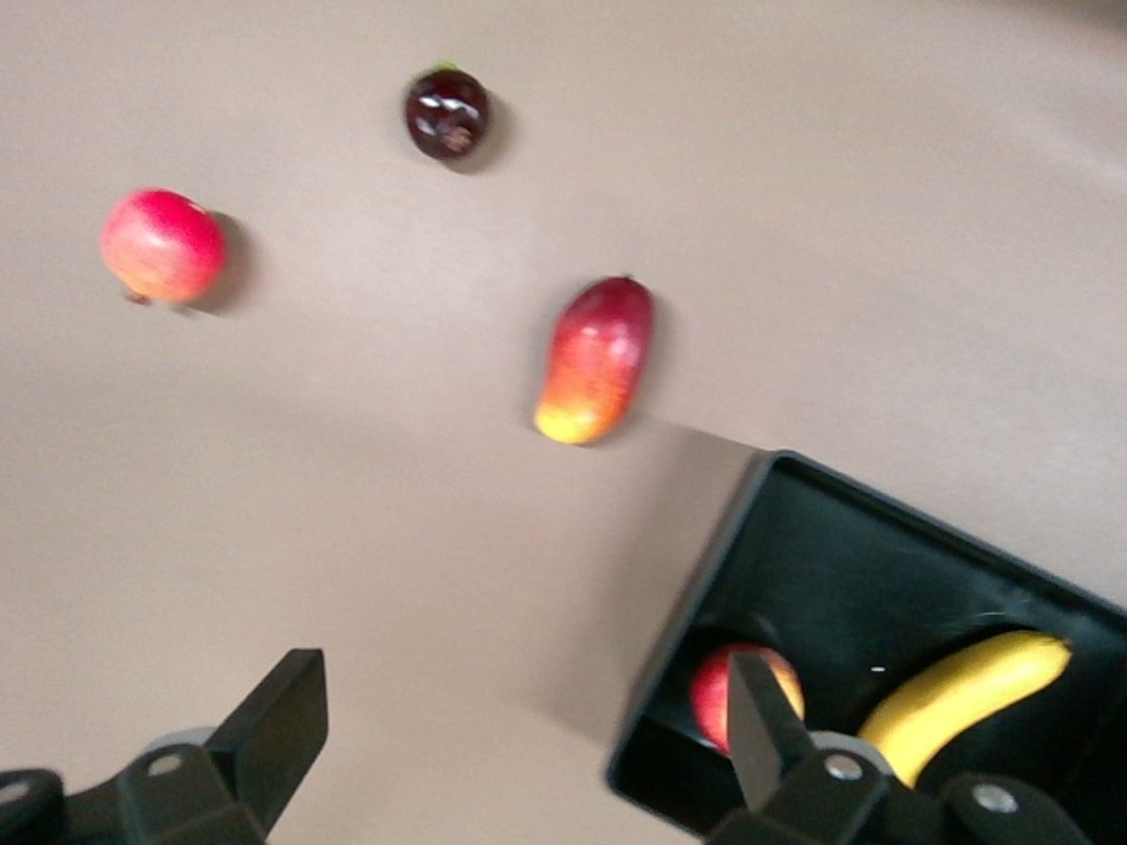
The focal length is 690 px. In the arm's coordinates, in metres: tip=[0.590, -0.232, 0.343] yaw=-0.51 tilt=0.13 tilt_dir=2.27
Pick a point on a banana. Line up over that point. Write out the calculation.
Banana: at (1008, 668)
Where the gripper would land: (614, 492)
Offset right in the image ≈ 0.261 m
Offset up in the image ≈ -0.114 m
Image right, in the arm's axes = (cos(yaw), sin(yaw)) = (cos(-0.51), sin(-0.51)) = (0.873, -0.488)
Image up, in the arm's axes = (-sin(yaw), cos(yaw)) = (0.488, 0.873)
Move = offset right × image right + offset up × image up = 0.261 × (0.873, -0.488) + (-0.114) × (0.488, 0.873) = (0.172, -0.227) m
Target = tip + move = (0.590, -0.232) + (0.172, -0.227) = (0.762, -0.459) m
Length of the move = √(0.172² + (-0.227)²) = 0.285 m
Lined up already (within 0.02 m)? 0.285 ≥ 0.02, so no
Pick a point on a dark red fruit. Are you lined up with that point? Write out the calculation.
Dark red fruit: at (448, 101)
Where the gripper would land: (614, 492)
Offset right in the image ≈ -0.103 m
Offset up in the image ≈ 0.272 m
Image right, in the arm's axes = (cos(yaw), sin(yaw)) = (cos(-0.51), sin(-0.51)) = (0.873, -0.488)
Image up, in the arm's axes = (-sin(yaw), cos(yaw)) = (0.488, 0.873)
Move = offset right × image right + offset up × image up = -0.103 × (0.873, -0.488) + 0.272 × (0.488, 0.873) = (0.043, 0.288) m
Target = tip + move = (0.590, -0.232) + (0.043, 0.288) = (0.633, 0.056) m
Length of the move = √(0.043² + 0.288²) = 0.291 m
Lined up (within 0.02 m)? 0.291 ≥ 0.02, so no
